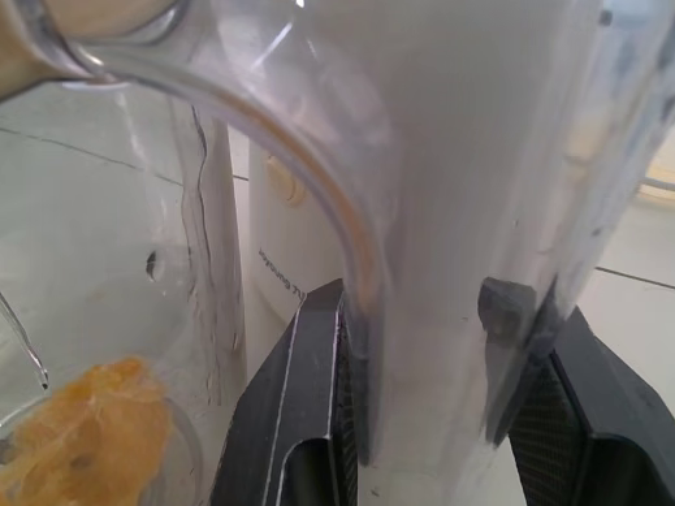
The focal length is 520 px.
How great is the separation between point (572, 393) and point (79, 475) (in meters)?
0.099

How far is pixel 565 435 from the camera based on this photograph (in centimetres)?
6.1

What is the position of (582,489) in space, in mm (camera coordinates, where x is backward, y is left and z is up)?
(-61, -30, -29)

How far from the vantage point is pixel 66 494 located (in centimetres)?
10.5

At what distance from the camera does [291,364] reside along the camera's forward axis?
0.216ft

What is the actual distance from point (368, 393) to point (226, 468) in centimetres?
2.4

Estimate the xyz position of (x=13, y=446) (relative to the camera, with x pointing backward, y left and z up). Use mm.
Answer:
(-114, 72, -43)

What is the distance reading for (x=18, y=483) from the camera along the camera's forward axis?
0.342ft

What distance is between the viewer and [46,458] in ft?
0.350

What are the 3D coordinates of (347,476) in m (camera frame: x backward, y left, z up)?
(-0.065, -0.001, -0.029)

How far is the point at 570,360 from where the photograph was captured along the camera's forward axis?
2.60 inches

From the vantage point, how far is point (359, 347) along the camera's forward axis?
7.2 centimetres

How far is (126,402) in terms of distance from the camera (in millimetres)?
120

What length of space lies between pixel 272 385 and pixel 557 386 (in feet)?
0.117

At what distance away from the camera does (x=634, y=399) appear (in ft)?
0.207
